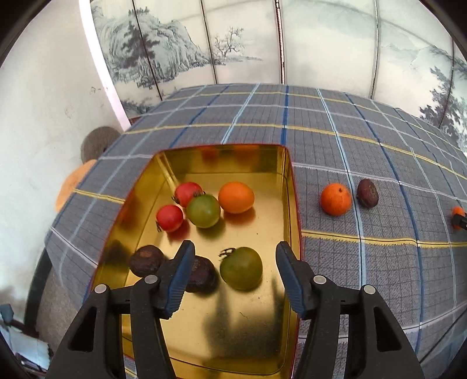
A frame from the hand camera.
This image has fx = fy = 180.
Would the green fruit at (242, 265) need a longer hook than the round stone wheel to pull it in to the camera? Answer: No
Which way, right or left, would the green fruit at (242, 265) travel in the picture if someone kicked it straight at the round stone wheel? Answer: Left
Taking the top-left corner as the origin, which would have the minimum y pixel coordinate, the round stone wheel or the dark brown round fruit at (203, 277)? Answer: The round stone wheel
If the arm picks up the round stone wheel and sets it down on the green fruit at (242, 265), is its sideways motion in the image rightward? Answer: Yes
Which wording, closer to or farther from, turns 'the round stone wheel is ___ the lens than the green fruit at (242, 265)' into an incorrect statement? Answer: Closer to
